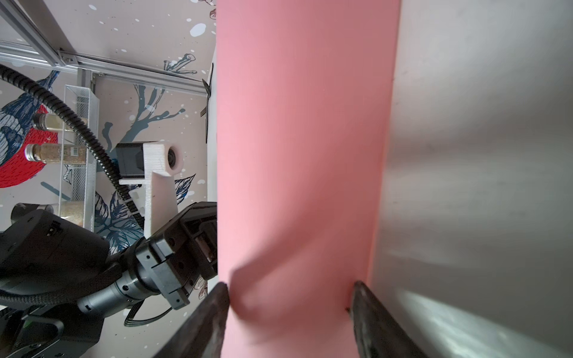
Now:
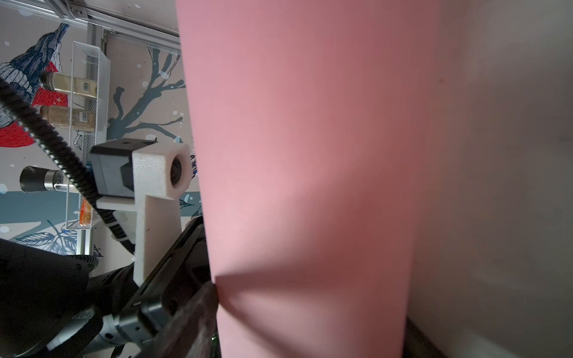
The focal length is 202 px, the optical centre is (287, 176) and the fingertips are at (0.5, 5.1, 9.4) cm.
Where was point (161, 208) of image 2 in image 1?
[162, 183]
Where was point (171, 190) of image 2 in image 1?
[169, 169]
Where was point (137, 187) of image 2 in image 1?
[146, 167]
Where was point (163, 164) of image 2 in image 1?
[163, 150]
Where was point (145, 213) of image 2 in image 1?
[151, 184]
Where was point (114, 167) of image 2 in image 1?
[131, 155]
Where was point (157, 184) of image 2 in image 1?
[159, 164]
